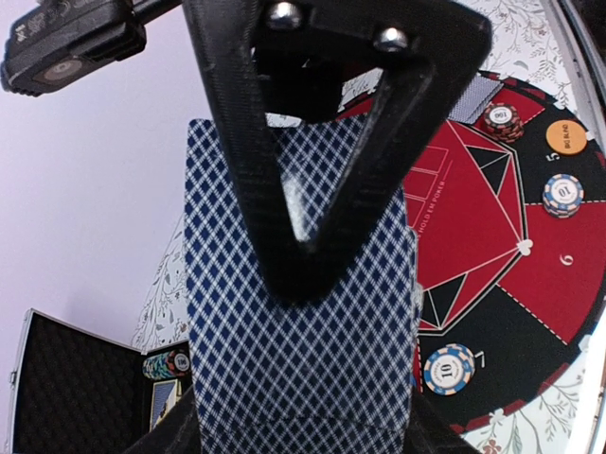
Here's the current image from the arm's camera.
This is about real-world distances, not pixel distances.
From the spot at pixel 142,52 to the spot at pixel 159,24 it is three inches.
From the viewpoint of this photo, the spot at pixel 269,280 is three inches away.
Of the spot at pixel 554,46 and the spot at pixel 175,302, the one in front from the camera's view is the spot at pixel 554,46.
In the real scene, the spot at pixel 42,125 and the spot at pixel 175,302 are separated by sixteen inches, point to point.
Relative to the spot at pixel 42,125, the spot at pixel 159,24 is further back by six inches.
Measured in 3D, the distance from the spot at pixel 554,46 to the spot at pixel 256,305 is twenty inches.
Along the camera's viewing axis, the spot at pixel 256,305 is three inches out.
In camera coordinates, the spot at pixel 142,52 has a depth of twenty-two inches.
